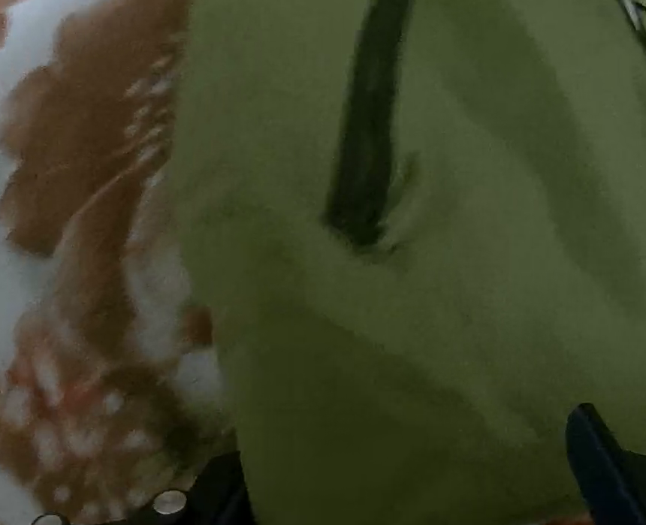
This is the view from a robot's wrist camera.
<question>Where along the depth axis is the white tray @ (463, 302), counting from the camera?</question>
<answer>white tray not found</answer>
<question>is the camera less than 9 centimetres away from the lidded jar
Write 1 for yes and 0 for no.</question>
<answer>not in view</answer>
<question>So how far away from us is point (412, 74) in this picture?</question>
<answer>19 centimetres</answer>
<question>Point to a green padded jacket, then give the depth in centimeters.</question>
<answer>(502, 178), 19 centimetres</answer>
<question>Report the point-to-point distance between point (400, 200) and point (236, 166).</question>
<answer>6 centimetres</answer>
